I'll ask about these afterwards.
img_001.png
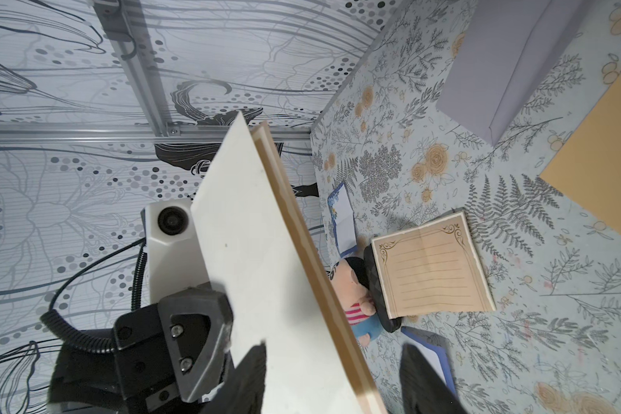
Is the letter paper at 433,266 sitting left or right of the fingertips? right
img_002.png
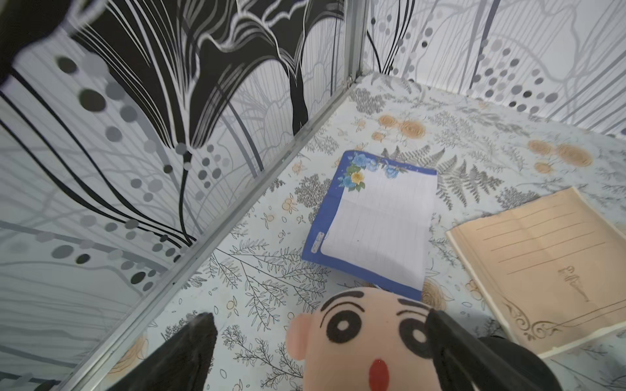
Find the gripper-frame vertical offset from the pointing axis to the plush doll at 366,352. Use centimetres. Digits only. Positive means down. 4.7
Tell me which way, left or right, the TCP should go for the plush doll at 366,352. right
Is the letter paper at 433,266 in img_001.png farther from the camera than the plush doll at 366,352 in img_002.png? yes
